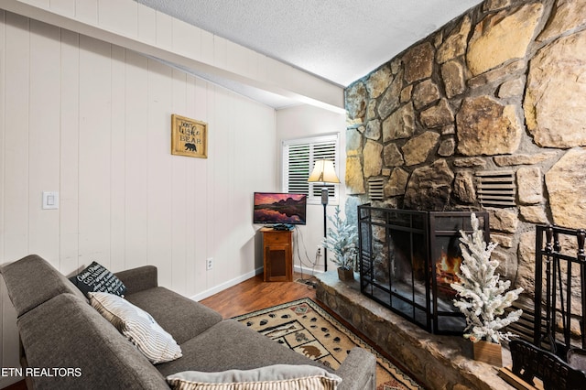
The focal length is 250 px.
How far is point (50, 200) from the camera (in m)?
1.855
